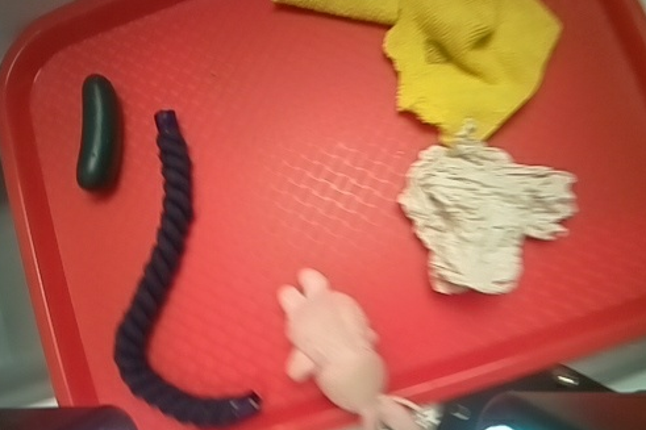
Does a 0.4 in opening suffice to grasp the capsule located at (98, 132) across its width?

no

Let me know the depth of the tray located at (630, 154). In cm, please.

25.5

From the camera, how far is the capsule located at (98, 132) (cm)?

27.0

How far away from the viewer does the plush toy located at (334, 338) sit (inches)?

9.6

